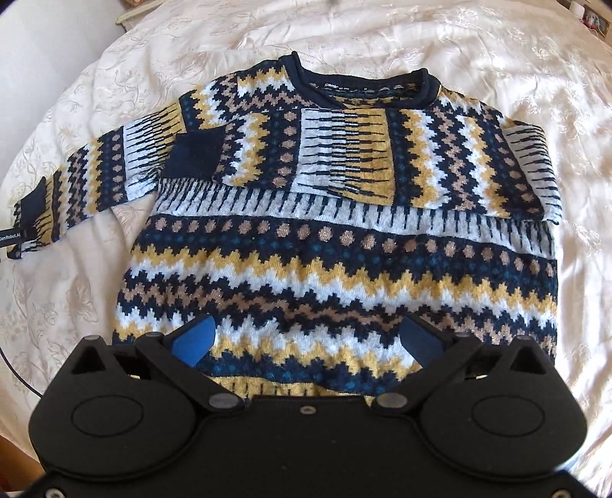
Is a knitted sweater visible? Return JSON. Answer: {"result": true}
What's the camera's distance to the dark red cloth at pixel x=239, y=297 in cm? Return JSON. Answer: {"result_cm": null}
